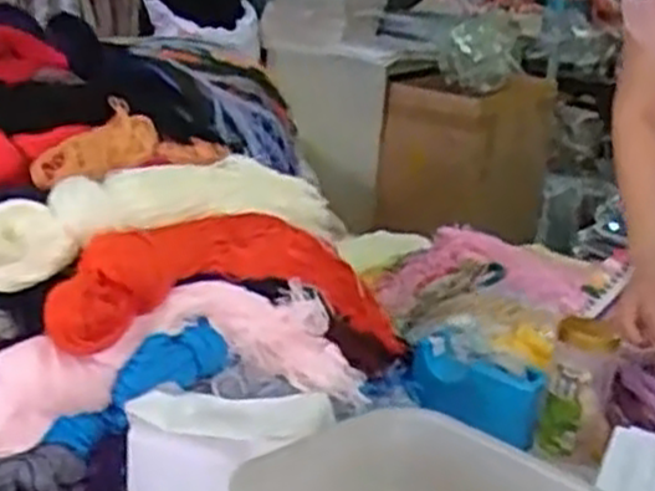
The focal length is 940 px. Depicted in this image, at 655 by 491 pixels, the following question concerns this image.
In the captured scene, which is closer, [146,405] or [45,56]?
[146,405]

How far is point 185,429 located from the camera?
785mm

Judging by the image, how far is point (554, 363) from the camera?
0.932 m

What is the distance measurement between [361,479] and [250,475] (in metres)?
0.086

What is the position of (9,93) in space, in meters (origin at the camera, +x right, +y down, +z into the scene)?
(-0.327, -0.156, 0.959)

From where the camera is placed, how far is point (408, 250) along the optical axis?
143.5 centimetres

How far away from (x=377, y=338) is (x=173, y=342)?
0.275 metres

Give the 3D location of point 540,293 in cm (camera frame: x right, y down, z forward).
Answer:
(25.8, 6.0, 117.1)

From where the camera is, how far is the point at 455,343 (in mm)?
1084

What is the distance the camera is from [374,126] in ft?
9.650

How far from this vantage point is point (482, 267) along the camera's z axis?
127.1 centimetres

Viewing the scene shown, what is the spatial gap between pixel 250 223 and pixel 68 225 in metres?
0.173

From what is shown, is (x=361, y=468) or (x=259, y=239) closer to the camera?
(x=361, y=468)

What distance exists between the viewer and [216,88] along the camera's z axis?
1518 mm

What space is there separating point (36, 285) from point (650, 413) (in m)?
0.620

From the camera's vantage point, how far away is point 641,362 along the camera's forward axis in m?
1.028

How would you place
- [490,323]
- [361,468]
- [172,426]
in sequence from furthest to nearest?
[490,323]
[172,426]
[361,468]

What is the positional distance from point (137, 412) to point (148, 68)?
767 mm

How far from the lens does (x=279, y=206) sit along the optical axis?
0.968m

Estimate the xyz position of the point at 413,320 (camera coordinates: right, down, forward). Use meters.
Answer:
(0.104, 0.093, 1.171)

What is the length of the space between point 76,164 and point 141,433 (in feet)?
0.899

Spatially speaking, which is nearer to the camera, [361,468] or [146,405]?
[361,468]

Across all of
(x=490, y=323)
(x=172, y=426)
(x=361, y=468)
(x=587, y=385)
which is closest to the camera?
(x=361, y=468)
